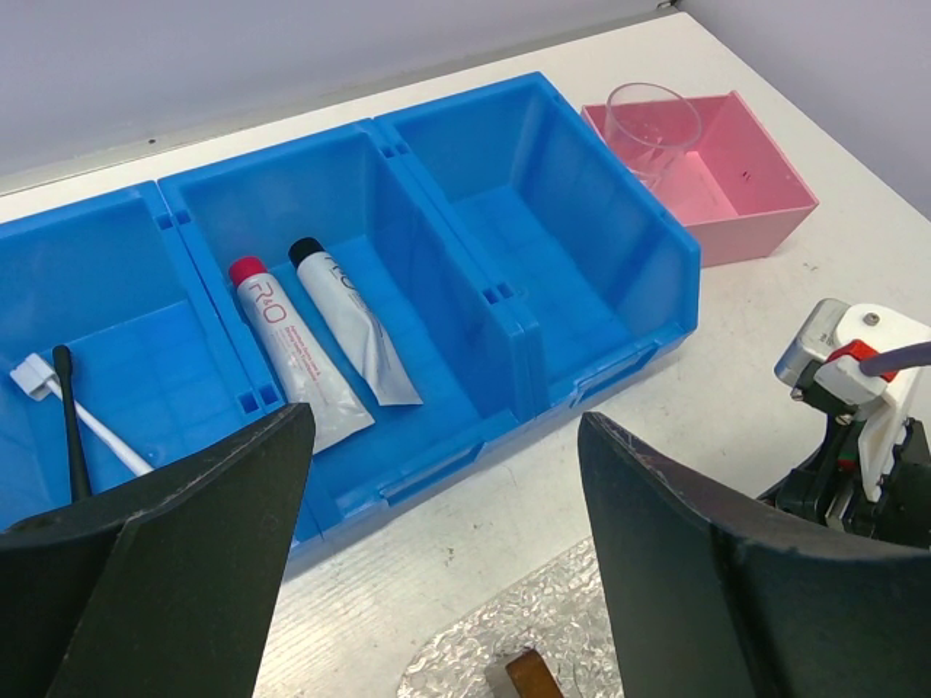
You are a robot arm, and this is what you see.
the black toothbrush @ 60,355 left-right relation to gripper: left
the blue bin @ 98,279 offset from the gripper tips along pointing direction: 19.3 cm
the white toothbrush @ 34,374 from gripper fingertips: 36.3 cm
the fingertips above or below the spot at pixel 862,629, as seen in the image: above
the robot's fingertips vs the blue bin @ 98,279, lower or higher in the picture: lower
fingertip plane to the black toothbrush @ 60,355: 15.7 cm
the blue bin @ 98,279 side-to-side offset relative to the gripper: left 24.1 cm
